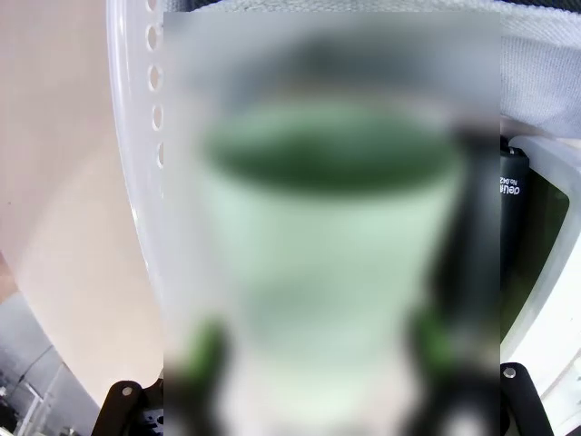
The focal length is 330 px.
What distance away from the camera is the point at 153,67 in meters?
0.137

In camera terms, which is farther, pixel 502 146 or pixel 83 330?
pixel 83 330

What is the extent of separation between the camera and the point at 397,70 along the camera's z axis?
11.6 centimetres

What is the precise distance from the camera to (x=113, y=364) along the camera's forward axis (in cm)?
27.4

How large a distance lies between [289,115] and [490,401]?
0.400 ft

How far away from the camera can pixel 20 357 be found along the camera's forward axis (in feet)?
5.462

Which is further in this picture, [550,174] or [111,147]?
[111,147]

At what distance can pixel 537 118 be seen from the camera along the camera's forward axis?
11.7 cm

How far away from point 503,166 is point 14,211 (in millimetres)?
312

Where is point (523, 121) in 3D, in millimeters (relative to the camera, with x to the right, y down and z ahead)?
(109, -48, 123)

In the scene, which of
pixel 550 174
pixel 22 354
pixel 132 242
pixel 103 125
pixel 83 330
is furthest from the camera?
pixel 22 354

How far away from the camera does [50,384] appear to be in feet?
5.794

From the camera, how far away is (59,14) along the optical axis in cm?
12.1

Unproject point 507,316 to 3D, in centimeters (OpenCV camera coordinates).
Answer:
(10.9, 4.7, 13.7)

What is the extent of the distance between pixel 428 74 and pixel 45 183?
229 mm

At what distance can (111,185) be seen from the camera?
174 millimetres

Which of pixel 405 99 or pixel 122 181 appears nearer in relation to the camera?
pixel 405 99

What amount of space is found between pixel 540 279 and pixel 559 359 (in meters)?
0.074

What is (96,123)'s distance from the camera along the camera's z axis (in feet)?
0.507

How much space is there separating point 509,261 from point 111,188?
22.0 centimetres

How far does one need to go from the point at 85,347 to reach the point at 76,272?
10.8 centimetres

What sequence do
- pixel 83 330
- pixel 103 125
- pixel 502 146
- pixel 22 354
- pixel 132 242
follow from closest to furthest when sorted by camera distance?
1. pixel 502 146
2. pixel 103 125
3. pixel 132 242
4. pixel 83 330
5. pixel 22 354

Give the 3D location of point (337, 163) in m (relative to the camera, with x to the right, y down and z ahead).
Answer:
(0.017, -0.022, 0.118)
